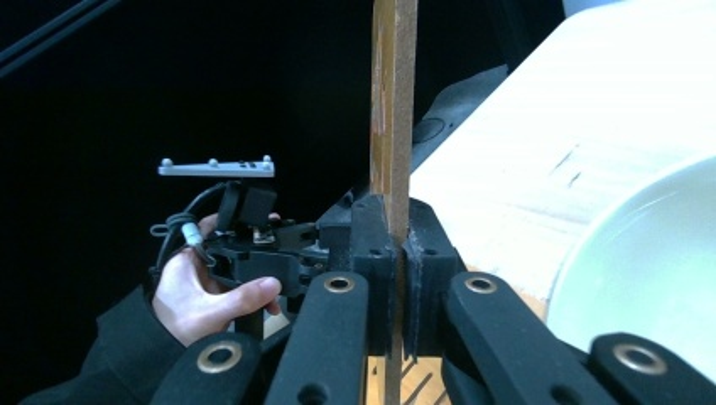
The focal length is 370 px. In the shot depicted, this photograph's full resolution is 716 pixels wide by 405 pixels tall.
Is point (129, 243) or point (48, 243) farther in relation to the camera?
point (129, 243)

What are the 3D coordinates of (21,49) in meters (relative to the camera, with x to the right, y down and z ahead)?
(-0.742, -0.338, 0.807)

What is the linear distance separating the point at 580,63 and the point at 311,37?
37.98 inches

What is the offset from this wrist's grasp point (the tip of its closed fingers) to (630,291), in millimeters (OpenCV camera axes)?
(76, 21, 0)

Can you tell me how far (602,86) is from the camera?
1.138ft

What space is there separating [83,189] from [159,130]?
9.39 inches

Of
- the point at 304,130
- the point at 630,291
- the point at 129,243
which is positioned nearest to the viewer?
the point at 630,291

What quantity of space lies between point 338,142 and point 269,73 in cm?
34.7

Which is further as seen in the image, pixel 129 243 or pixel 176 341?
pixel 129 243

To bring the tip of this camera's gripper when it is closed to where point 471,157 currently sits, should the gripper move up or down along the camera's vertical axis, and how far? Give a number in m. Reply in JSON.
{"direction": "up", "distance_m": 0.053}

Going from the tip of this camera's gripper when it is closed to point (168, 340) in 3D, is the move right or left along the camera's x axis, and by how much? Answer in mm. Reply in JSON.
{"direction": "left", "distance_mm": 131}

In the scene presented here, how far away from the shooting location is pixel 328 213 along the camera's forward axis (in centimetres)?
154.4

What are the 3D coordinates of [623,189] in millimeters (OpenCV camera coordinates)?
(186, -9, 253)

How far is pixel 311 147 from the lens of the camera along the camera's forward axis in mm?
1292

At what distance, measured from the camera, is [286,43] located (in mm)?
1147

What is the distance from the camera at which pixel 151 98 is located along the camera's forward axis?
969 mm

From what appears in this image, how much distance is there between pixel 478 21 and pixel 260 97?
901mm

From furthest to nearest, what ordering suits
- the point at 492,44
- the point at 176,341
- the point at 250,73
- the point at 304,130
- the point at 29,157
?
the point at 492,44 > the point at 304,130 > the point at 250,73 > the point at 29,157 > the point at 176,341

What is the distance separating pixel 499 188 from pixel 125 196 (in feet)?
3.288

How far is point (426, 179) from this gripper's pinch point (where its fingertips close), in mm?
289

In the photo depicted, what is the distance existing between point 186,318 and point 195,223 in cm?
6.8

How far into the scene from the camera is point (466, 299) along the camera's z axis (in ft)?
0.224

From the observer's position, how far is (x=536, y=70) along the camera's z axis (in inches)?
17.16

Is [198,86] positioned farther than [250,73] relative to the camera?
No

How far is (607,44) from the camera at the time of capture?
39.5 centimetres

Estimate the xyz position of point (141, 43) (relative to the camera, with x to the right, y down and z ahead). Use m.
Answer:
(-0.549, -0.406, 0.925)

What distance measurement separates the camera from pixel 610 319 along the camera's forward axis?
111 millimetres
